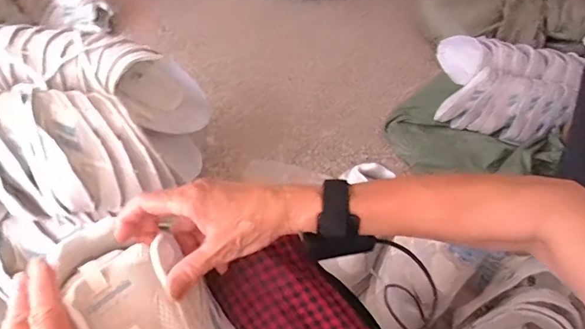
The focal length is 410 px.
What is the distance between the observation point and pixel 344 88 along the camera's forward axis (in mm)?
1260

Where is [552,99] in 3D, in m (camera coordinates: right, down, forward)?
(0.713, -0.177, 1.066)

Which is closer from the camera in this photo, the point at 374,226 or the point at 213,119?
the point at 374,226

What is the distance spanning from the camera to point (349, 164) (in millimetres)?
1086

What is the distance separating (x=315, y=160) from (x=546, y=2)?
1000mm

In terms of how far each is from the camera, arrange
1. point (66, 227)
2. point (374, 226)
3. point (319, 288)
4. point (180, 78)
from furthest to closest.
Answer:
point (180, 78), point (66, 227), point (319, 288), point (374, 226)

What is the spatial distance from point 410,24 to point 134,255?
131.9 centimetres

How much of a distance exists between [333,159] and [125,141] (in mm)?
540

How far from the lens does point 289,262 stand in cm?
40.9

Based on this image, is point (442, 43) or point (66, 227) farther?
point (442, 43)

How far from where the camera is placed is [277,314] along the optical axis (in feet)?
1.26

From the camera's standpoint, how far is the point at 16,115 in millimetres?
641

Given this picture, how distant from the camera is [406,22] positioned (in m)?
1.41

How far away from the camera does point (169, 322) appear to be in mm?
337

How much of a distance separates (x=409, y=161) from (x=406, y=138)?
0.232ft

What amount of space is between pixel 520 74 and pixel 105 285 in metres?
1.19

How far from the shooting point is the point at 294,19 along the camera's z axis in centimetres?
166.7

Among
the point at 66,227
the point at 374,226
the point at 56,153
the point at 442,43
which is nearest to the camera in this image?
the point at 374,226

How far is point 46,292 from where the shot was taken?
307mm

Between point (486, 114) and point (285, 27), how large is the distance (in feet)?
2.98

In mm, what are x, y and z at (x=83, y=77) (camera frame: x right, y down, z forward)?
(-370, -157, 773)

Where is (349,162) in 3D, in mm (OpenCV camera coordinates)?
(154, -7, 1087)

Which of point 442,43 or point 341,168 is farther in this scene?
point 442,43
